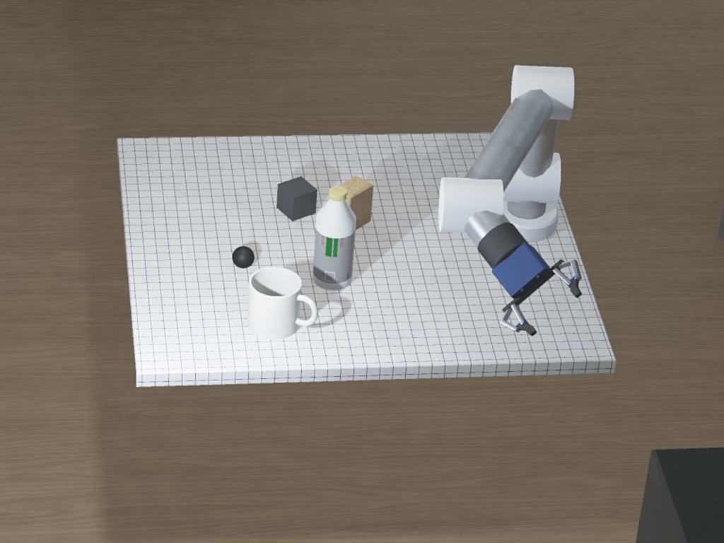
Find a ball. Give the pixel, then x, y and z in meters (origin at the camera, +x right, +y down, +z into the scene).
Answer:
(243,257), at (-0.207, -0.025, 4.282)

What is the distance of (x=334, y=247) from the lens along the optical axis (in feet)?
13.84

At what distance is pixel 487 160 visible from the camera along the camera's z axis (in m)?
4.12

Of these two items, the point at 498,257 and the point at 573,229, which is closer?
the point at 498,257

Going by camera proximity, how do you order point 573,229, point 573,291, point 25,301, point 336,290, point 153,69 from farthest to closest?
point 153,69 > point 573,229 > point 25,301 > point 336,290 > point 573,291

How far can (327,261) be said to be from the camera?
4.24 m

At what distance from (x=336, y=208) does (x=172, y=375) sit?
41.1 cm

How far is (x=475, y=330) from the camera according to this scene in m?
4.20

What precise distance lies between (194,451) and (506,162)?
133.6 centimetres

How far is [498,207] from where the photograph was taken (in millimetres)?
4049

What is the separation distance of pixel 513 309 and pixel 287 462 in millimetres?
1266

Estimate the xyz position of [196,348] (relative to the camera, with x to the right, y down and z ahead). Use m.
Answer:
(-0.277, 0.130, 4.112)

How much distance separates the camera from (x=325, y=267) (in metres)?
4.25

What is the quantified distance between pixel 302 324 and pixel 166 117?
2185 mm

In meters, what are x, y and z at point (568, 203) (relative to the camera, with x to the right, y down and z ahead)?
(0.508, -0.166, 6.036)

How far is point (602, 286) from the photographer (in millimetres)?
5759

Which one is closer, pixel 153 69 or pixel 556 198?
pixel 556 198

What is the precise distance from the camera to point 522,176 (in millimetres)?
4370

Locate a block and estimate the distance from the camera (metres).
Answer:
[296, 199], 4.413 metres
